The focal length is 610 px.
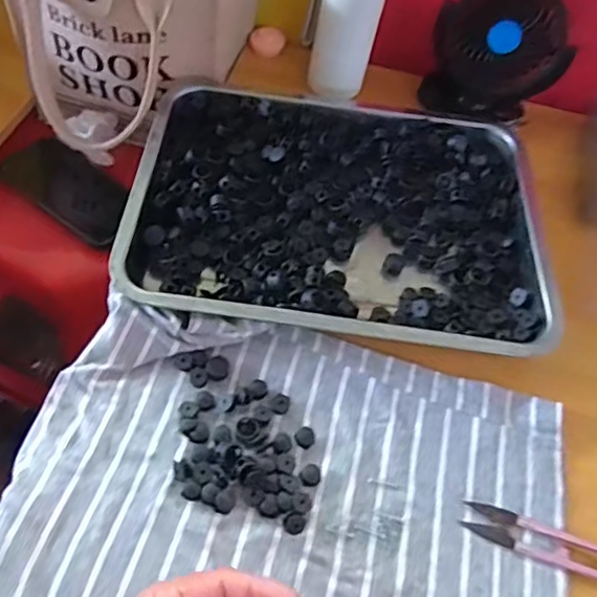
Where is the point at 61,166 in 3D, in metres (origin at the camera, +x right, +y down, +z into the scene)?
(-0.298, -0.166, 0.729)

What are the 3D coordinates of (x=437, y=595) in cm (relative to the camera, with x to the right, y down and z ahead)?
(8.4, 18.3, 40.7)

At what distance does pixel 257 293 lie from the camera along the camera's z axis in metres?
0.48

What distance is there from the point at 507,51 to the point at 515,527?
0.41 m

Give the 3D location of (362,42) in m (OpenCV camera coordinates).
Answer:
(0.063, -0.253, 0.588)

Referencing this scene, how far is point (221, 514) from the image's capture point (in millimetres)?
411

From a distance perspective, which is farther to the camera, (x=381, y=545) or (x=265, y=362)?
(x=265, y=362)

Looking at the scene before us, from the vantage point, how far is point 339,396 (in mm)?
467

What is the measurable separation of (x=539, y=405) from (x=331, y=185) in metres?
0.25

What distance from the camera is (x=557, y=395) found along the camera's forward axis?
0.50 meters

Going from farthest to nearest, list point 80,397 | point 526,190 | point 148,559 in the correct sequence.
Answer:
point 526,190 → point 80,397 → point 148,559

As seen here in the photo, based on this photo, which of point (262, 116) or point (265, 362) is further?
point (262, 116)

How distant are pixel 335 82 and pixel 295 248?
0.22 meters

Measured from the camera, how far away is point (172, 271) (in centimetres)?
48.4

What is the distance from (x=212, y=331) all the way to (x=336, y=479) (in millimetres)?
136

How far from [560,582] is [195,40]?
516mm

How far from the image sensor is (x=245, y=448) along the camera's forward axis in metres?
0.43

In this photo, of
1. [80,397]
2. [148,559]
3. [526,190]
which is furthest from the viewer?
[526,190]

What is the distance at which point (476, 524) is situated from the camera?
1.420ft

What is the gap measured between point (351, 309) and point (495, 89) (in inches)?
11.68

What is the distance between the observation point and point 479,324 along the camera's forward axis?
1.622 ft

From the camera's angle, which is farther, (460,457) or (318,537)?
(460,457)

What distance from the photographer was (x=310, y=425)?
1.479 ft
